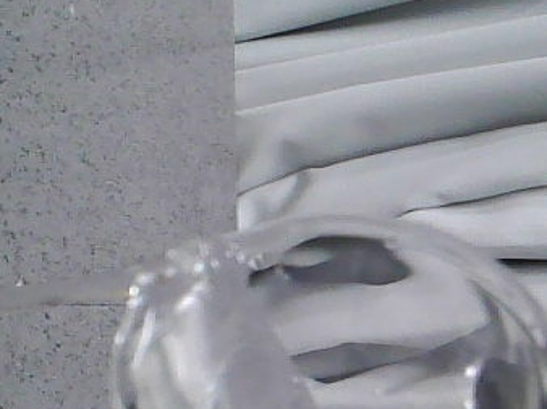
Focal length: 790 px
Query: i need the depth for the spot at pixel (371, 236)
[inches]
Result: That's 4.1 in.
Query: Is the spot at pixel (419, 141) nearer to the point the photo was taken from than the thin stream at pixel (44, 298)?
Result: no
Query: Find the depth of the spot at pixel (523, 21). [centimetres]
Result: It's about 51.6 cm away.
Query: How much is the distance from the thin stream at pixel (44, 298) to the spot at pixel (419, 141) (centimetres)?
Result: About 29.0 cm apart.
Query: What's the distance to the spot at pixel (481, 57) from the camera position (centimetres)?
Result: Roughly 52.8 cm.
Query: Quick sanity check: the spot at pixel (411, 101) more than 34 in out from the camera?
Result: no
